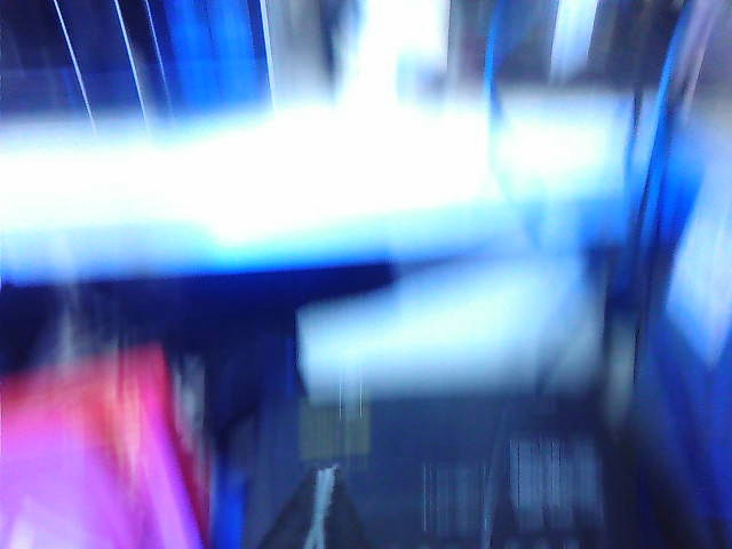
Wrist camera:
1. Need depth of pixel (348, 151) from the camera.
I'd say 16.6 inches.
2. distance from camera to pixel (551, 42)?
Maybe 16.0 inches.
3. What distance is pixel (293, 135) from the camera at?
16.4 inches.
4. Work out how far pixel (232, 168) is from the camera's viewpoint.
16.6 inches or so.
